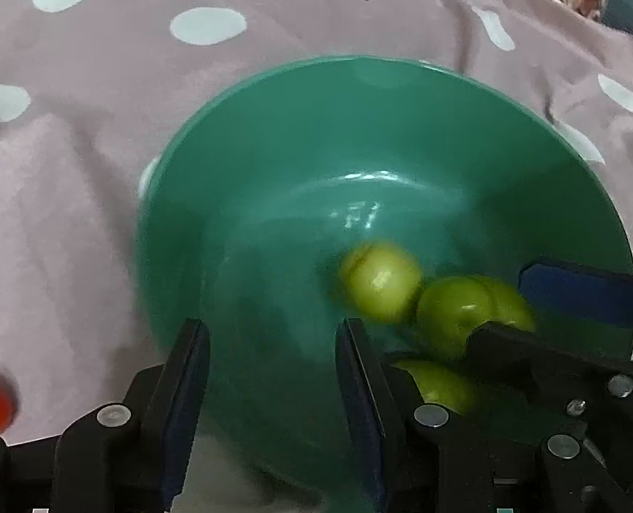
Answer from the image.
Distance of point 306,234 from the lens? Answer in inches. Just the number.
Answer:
9.4
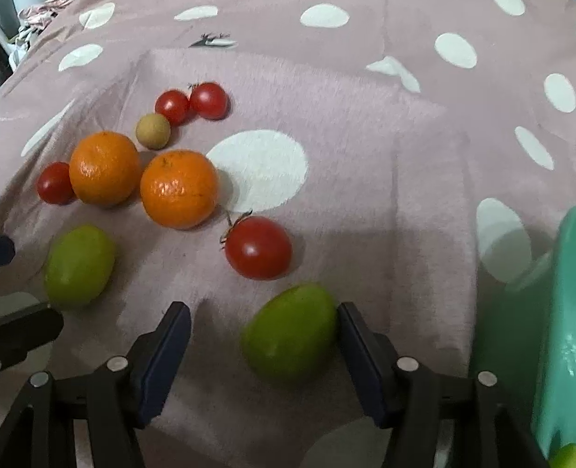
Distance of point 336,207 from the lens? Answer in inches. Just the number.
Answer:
6.3
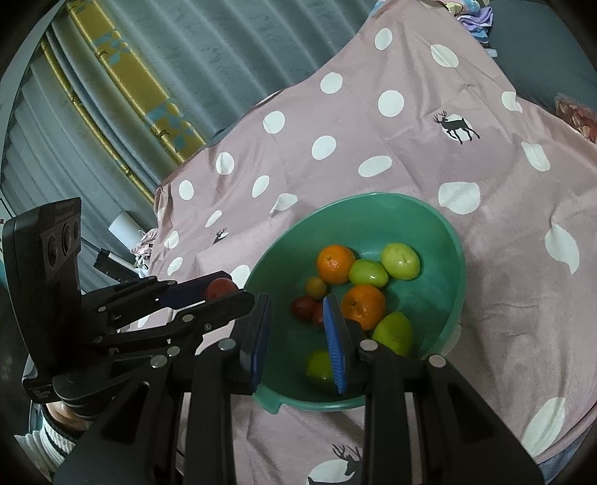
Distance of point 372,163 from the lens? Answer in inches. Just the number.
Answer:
15.7
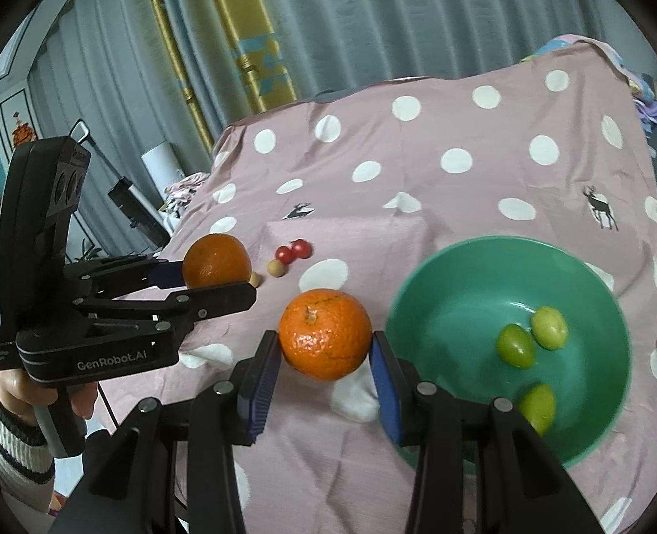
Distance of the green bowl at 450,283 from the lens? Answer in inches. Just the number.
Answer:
9.0
